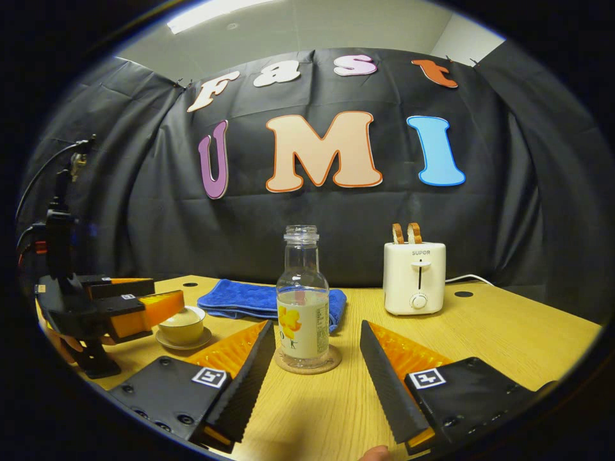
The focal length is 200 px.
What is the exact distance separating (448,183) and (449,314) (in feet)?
1.487

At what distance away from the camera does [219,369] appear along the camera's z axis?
6.4 centimetres

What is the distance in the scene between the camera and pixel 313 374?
0.607 ft

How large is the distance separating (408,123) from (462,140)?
222 mm

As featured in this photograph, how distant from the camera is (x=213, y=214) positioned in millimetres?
690

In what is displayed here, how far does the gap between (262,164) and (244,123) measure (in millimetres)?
249

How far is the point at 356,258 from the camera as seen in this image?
59.8 centimetres

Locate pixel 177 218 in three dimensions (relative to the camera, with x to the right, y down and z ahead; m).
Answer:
(-0.569, -0.073, 0.689)

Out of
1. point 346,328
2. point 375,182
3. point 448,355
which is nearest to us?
point 448,355

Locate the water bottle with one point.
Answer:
(303, 301)

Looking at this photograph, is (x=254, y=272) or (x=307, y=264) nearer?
(x=307, y=264)

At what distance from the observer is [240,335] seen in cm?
10.8

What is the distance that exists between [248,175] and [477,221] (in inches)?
32.22

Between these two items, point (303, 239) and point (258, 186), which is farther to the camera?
point (258, 186)

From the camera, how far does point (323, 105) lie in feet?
1.776

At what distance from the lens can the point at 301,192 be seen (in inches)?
23.79

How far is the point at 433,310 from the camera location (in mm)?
325

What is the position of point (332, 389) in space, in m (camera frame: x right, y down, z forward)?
(0.024, 0.212, 0.147)

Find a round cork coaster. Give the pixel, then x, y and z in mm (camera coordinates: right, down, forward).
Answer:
[329,360], at (27, 209, 215)
